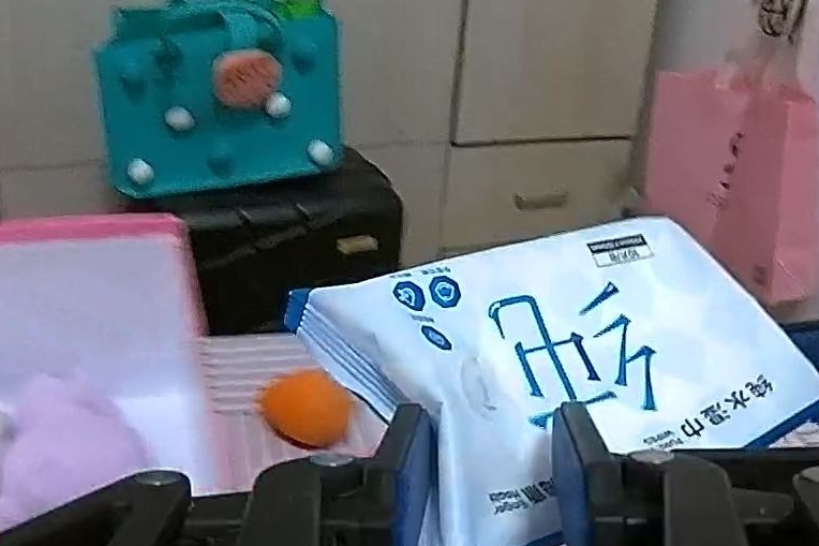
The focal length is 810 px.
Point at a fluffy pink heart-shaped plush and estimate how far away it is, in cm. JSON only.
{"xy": [73, 443], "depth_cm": 32.7}
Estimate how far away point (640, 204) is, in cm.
135.4
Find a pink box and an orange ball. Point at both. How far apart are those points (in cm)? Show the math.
Pink box: pixel (97, 297), depth ≈ 38.0 cm
Orange ball: pixel (299, 404), depth ≈ 39.7 cm
Gap in the image plane ≈ 11.8 cm
Depth gap = 39.7 - 38.0 = 1.7 cm
Distance = √(gap in the image plane² + depth gap²) = √(11.8² + 1.7²) = 11.9 cm
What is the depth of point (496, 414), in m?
0.166
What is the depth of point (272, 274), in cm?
99.5
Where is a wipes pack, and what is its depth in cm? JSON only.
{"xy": [626, 322], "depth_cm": 19.3}
